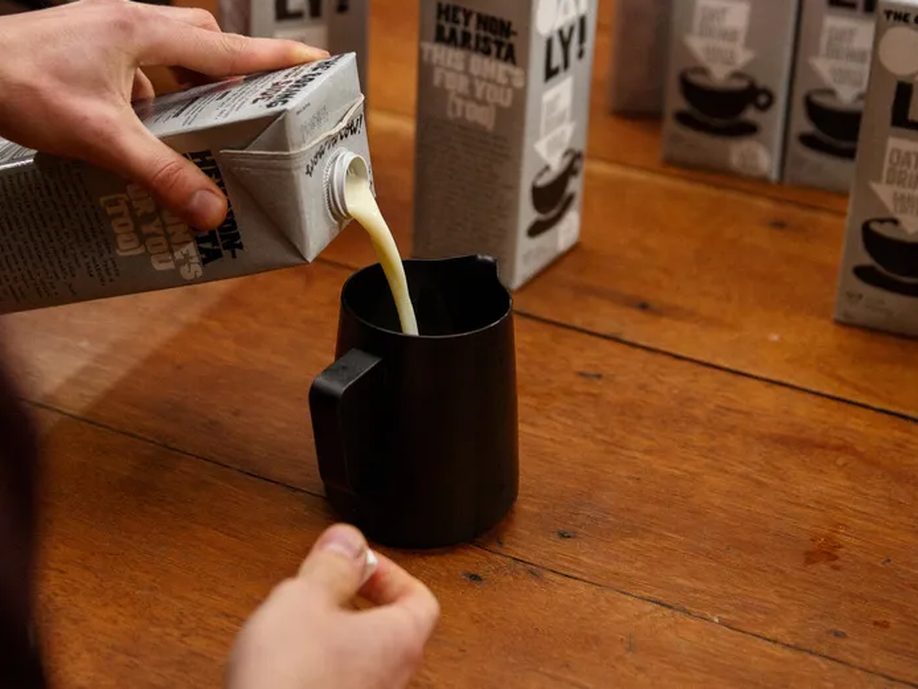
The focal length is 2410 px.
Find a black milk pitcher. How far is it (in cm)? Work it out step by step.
Location: (419, 405)
Edges: (406, 545), (435, 262)
Size in the image = √((435 − 406)² + (545 − 262)²) = 284 px
True size ≈ 11.6 cm
Depth = focal length × true size / size in the image = 2410 × 11.6 / 284 = 98.4 cm
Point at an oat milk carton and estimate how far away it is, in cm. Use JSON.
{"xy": [127, 225], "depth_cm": 98.5}
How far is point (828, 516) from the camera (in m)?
1.04
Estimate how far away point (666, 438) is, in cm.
108.7
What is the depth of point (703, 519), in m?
1.04
